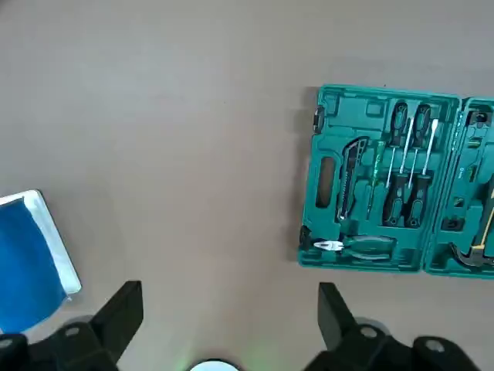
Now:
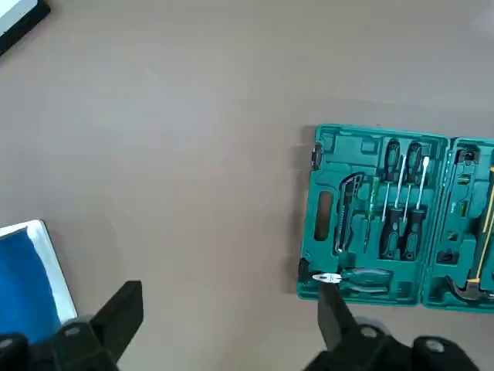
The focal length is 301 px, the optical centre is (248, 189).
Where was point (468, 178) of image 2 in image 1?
[479, 142]
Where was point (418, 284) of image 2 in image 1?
[421, 250]
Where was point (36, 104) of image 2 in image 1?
[23, 68]
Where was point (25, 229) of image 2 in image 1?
[21, 199]
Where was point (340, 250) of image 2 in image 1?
[342, 217]
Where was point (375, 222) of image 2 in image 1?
[379, 188]
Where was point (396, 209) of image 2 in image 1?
[401, 174]
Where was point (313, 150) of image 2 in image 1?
[315, 113]
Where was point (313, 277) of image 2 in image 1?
[315, 244]
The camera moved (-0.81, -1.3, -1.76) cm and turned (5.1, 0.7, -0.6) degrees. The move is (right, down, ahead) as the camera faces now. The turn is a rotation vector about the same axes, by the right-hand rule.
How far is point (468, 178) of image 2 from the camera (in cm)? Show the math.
Match in image 1: (479, 142)
Lens distortion: small
With the camera's turn undone = (479, 142) rotated by (-5.1, -0.7, 0.6) degrees = (471, 172)
Disparity in y = 172 - 178 = -6 px, too small to triangulate
Depth ≈ 57.8 cm
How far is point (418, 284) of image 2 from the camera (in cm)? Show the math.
Match in image 1: (421, 250)
Lens distortion: small
With the camera's turn undone = (421, 250) rotated by (-5.1, -0.7, 0.6) degrees = (419, 280)
Disparity in y = 280 - 284 = -4 px, too small to triangulate
Depth ≈ 61.0 cm
